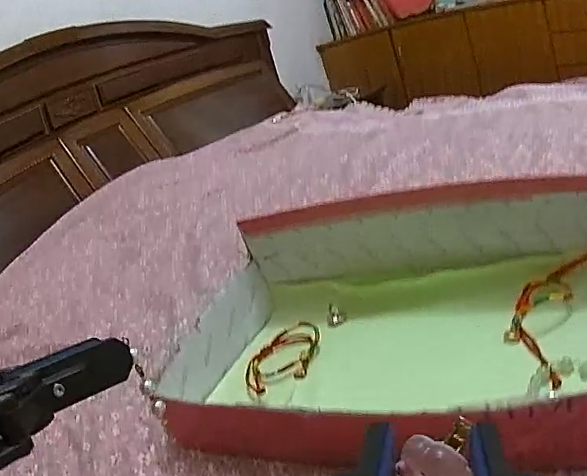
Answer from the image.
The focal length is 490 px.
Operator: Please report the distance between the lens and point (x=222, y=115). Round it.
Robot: 1.7 m
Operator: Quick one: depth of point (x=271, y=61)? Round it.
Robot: 2.0 m
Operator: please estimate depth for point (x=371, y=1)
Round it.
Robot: 2.4 m
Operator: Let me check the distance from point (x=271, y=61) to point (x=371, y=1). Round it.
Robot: 0.8 m
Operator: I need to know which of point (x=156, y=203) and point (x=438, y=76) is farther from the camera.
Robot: Point (x=438, y=76)
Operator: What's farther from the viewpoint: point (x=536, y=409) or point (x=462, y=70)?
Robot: Point (x=462, y=70)
